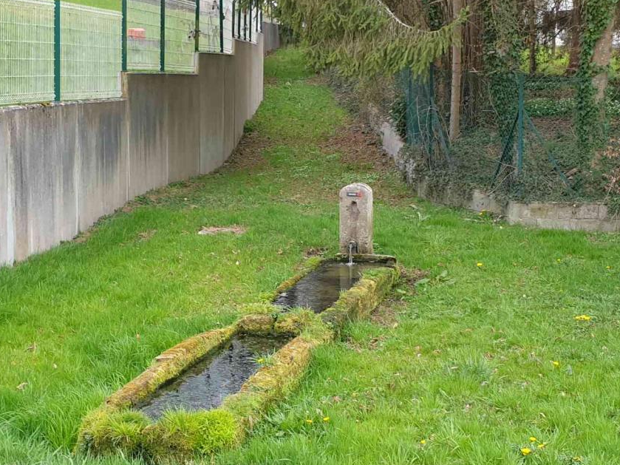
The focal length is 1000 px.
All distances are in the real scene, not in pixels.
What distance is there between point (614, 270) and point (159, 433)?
20.9 feet

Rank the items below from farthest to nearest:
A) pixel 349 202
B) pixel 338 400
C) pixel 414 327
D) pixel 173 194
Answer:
pixel 173 194
pixel 349 202
pixel 414 327
pixel 338 400

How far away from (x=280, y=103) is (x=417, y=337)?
66.4 ft

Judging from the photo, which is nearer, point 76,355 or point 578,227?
point 76,355

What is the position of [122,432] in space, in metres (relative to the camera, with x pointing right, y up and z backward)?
(-0.99, -1.05, -5.27)

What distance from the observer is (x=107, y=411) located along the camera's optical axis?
557cm

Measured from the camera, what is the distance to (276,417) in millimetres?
5724

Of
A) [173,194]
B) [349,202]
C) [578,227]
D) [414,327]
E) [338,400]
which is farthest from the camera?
[173,194]

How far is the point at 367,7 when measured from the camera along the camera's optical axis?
44.8ft

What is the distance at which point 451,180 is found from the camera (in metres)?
14.6

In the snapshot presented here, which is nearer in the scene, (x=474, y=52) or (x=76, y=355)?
(x=76, y=355)

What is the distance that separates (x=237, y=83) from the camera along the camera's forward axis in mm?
21549

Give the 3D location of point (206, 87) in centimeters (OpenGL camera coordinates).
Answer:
(-190, 266, -1838)

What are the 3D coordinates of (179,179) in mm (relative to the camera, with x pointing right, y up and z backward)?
(-2205, 896, -16846)

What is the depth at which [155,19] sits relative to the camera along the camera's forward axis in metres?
15.7

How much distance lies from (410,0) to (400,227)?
14.2 feet

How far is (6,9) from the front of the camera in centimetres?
1032

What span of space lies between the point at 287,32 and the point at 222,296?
836 cm

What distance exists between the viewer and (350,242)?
415 inches

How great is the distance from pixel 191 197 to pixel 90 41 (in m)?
3.29

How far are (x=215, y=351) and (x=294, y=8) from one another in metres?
7.78

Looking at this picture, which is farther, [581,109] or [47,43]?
[581,109]

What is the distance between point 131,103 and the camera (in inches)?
560
